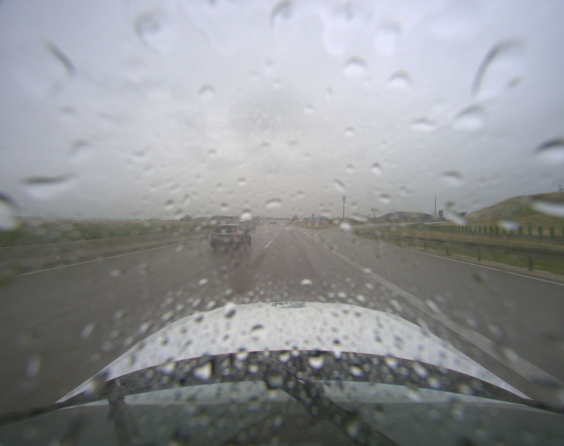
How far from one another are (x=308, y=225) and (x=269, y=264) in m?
44.9

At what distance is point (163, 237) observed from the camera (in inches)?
654

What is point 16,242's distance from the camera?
800 cm

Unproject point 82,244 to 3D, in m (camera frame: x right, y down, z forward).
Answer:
(-9.65, 1.04, 10.02)

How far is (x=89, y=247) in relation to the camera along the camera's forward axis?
10.4 m

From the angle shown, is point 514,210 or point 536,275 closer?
point 536,275

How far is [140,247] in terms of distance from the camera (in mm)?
13749

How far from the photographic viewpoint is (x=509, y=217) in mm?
52080

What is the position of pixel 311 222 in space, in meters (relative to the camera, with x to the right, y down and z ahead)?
(7.12, 0.22, 58.39)

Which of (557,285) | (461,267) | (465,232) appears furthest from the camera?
(465,232)

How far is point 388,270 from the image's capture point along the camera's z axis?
256 inches

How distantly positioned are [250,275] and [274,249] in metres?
6.04

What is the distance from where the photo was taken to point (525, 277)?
18.8ft

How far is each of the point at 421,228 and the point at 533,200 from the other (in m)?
60.8

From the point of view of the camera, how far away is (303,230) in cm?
5871

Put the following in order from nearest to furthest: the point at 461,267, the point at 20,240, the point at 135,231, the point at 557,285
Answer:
the point at 557,285, the point at 461,267, the point at 20,240, the point at 135,231

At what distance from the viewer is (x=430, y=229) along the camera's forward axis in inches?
1158

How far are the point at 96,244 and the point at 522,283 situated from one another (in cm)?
1645

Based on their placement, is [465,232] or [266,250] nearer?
[266,250]

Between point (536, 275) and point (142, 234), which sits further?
point (142, 234)

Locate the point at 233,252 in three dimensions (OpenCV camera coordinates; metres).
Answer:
(-2.49, 1.45, 9.98)

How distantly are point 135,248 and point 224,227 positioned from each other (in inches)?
291

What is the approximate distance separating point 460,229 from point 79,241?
96.3ft
